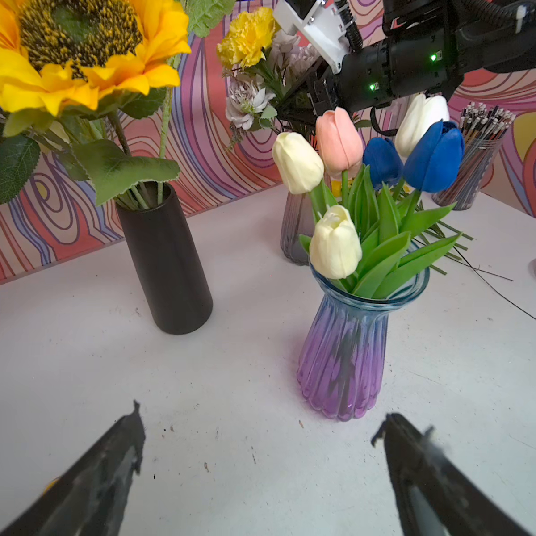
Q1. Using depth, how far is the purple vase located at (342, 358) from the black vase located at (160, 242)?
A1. 242 millimetres

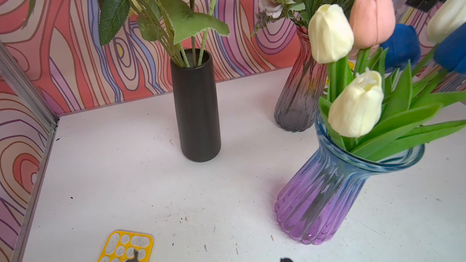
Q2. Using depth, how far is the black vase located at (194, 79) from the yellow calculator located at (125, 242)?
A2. 295 millimetres

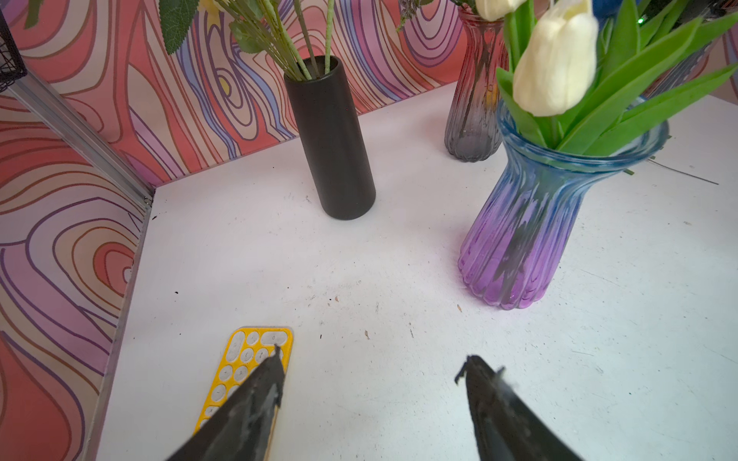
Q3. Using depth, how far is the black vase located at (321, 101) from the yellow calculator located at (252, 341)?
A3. 293 millimetres

